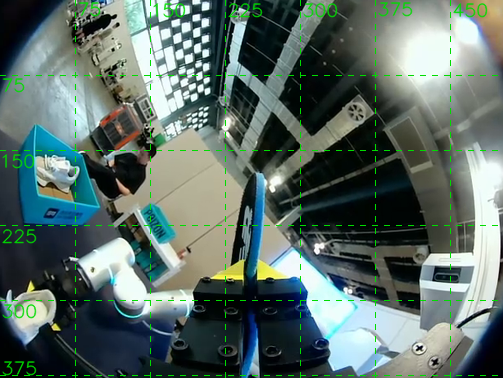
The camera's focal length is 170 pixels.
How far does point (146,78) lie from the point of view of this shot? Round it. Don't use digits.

Fifteen feet.

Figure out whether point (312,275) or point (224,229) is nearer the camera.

Point (312,275).

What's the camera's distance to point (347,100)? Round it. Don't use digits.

Eleven feet.

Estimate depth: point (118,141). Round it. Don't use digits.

Nine feet.

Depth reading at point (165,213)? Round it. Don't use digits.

Seven feet.

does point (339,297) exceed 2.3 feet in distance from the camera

Yes.

